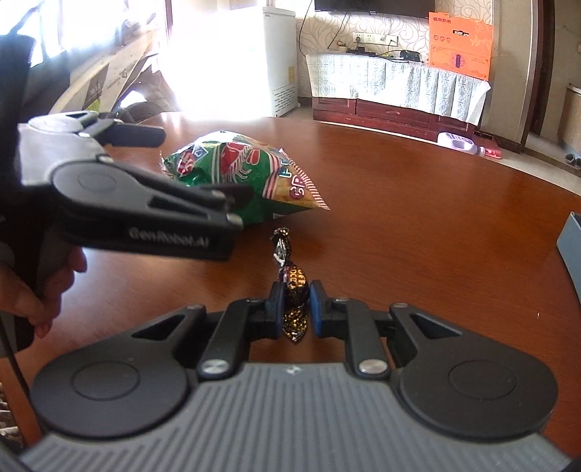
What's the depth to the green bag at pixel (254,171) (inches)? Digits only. 7.6
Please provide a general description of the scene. A black gripper at the bottom of the view reaches over a brown tabletop, with a slender, dark patterned item between its jaws. At the left, a hand operates another black device next to a shiny green and red packet. The background shows a white cabinet-like object, a cloth-covered surface and a bright orange panel.
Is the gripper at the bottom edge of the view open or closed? Nearly closed.
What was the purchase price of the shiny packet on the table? The photo does not show its price.
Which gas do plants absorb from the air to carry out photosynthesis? Carbon dioxide.
